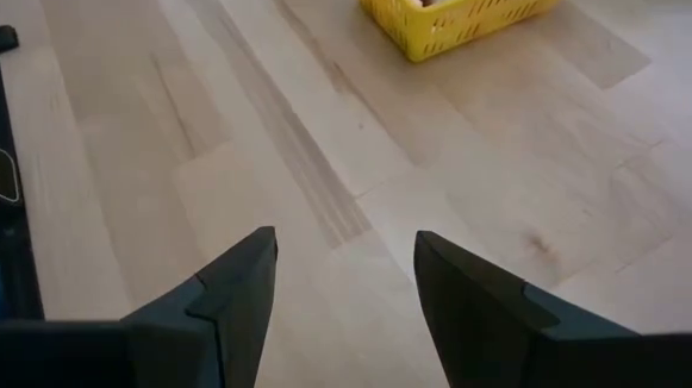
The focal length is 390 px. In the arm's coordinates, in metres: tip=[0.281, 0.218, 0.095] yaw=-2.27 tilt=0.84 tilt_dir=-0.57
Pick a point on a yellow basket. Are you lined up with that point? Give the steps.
Yellow basket: at (434, 27)
Going straight down, the gripper lands at: (361, 305)
Offset right in the picture ≈ 0.054 m
Offset up in the picture ≈ 0.162 m
Picture right, in the arm's axes = (cos(yaw), sin(yaw)) = (cos(-2.27), sin(-2.27)) = (-0.644, -0.765)
Picture up, in the arm's axes = (-sin(yaw), cos(yaw)) = (0.765, -0.644)
Move = offset right × picture right + offset up × picture up = 0.054 × (-0.644, -0.765) + 0.162 × (0.765, -0.644) = (0.089, -0.146) m
Goal = tip + move = (0.281, 0.218) + (0.089, -0.146) = (0.370, 0.072) m
Distance to move = √(0.089² + (-0.146)²) = 0.171 m
Lined up (within 0.02 m)? 0.171 ≥ 0.02, so no
